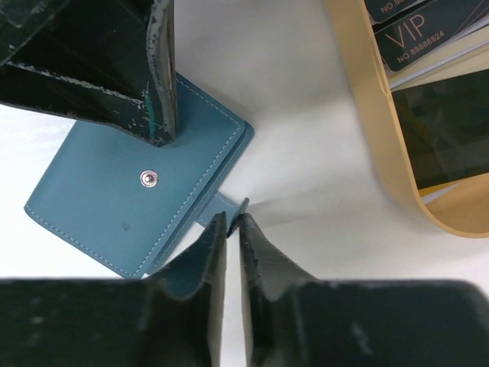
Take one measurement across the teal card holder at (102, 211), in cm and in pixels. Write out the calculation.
True size ≈ 10.4 cm
Edge pixels: (96, 260), (207, 94)
Apparent size = sqrt((207 - 96)^2 + (260 - 94)^2) = 200 px
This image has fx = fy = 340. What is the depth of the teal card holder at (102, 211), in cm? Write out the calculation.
Depth = focal length * true size / apparent size = 340 * 10.4 / 200 = 17.7 cm
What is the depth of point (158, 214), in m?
0.17
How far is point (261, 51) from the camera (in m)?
0.18
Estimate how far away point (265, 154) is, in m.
0.19
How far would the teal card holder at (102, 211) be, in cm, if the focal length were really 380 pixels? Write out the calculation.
Depth = focal length * true size / apparent size = 380 * 10.4 / 200 = 19.8 cm
